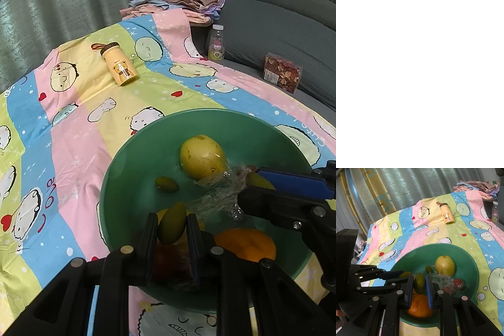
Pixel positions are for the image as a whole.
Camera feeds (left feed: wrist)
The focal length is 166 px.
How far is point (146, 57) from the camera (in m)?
0.448
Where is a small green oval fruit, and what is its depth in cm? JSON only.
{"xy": [172, 227], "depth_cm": 11.0}
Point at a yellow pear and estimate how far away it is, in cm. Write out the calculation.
Location: (202, 157)
Opposite edges: (181, 164), (222, 148)
Apparent size = √((222 − 181)² + (164 − 148)²) = 44 px
Physical size ≈ 5.1 cm
Distance from the camera = focal length × physical size ÷ apparent size = 166 × 5.1 ÷ 44 = 19.2 cm
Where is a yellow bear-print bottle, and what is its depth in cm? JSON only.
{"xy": [119, 68], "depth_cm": 36.8}
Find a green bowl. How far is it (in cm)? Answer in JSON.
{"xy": [125, 176], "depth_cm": 16.6}
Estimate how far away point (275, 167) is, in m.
0.168
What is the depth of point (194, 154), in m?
0.183
